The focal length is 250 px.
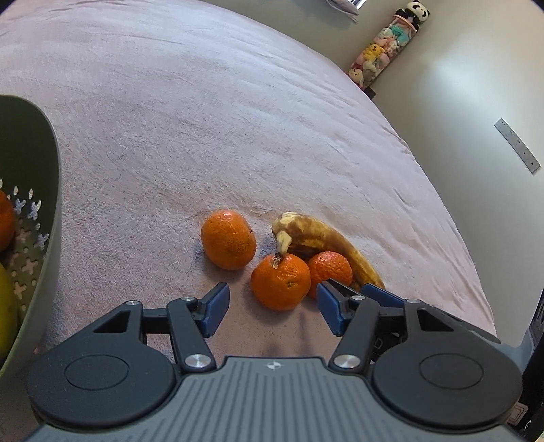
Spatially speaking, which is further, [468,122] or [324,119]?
[468,122]

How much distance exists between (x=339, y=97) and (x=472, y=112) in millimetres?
1335

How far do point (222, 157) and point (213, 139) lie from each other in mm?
31

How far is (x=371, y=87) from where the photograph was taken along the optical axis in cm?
209.7

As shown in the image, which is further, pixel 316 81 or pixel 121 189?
pixel 316 81

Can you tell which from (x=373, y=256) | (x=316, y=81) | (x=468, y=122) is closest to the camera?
(x=373, y=256)

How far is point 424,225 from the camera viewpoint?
507mm

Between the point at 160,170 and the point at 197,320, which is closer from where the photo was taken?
the point at 197,320

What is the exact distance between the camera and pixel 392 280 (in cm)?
31.6

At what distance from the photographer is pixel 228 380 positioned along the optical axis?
0.178ft

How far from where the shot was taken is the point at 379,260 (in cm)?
32.1

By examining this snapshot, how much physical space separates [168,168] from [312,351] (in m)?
0.217

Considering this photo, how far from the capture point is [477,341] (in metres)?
0.055

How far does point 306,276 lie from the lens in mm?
200

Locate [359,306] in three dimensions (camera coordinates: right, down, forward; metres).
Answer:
(0.035, 0.032, 0.097)

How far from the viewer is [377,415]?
0.040 m

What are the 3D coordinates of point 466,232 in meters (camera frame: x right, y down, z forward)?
(1.244, 0.031, 1.296)

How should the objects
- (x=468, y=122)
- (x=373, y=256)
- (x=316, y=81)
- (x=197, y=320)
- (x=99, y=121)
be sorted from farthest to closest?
(x=468, y=122) > (x=316, y=81) > (x=373, y=256) > (x=99, y=121) > (x=197, y=320)

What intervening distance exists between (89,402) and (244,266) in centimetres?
16.6

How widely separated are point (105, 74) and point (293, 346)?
416 millimetres

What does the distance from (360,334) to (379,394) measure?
29mm

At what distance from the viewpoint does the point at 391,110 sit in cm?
189.8

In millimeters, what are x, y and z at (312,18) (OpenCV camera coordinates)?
(337, -1808, 1621)
